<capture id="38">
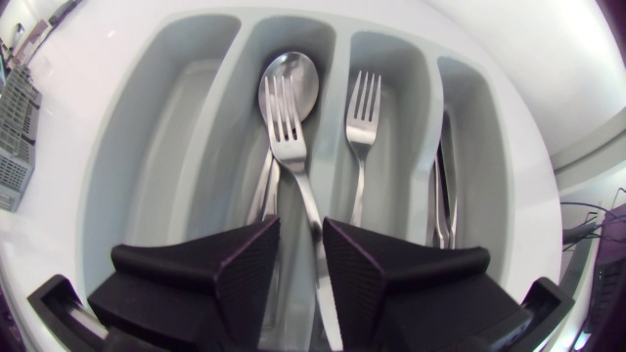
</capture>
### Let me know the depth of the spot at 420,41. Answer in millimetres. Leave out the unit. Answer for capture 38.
129

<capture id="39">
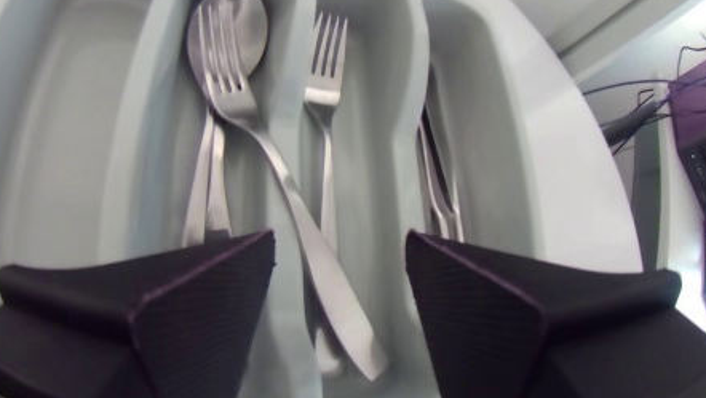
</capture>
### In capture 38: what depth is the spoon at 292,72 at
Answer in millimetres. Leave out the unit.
151

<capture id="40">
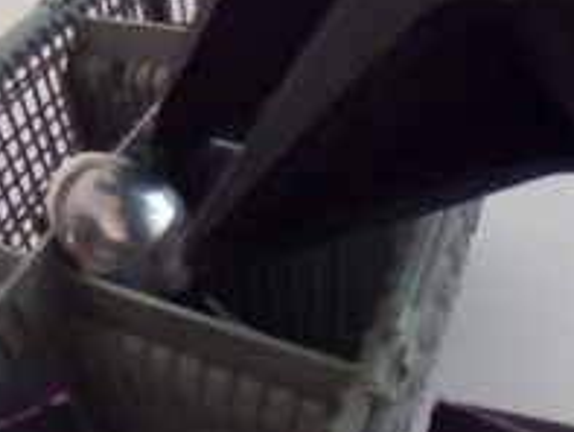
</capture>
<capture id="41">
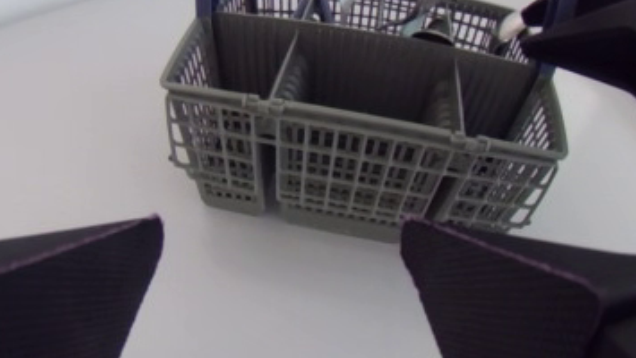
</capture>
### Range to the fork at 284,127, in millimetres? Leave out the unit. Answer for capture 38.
141

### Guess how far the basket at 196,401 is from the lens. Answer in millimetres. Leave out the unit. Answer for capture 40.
135

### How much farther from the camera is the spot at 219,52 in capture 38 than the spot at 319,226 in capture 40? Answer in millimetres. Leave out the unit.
52

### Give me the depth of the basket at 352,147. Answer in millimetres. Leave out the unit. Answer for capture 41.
208

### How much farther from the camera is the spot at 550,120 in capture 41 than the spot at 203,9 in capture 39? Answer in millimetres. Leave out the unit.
45

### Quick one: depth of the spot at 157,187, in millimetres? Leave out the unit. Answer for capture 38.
145

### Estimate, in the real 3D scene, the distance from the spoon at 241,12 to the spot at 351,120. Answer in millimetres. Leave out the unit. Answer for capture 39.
83

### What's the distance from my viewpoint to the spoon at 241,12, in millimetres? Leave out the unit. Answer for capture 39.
165

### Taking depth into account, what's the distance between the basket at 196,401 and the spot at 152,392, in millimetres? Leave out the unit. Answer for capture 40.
13

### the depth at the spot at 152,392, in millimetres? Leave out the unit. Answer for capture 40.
143

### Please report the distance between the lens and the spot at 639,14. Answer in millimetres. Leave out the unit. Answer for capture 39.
269

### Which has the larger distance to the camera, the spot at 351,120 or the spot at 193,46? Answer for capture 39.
spot at 351,120

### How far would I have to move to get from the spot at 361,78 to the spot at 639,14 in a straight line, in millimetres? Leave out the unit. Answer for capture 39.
346

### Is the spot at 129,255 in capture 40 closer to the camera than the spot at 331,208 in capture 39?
Yes

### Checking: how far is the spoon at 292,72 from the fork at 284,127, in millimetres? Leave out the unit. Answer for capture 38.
44

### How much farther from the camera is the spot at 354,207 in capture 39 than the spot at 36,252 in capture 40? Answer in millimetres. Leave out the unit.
53

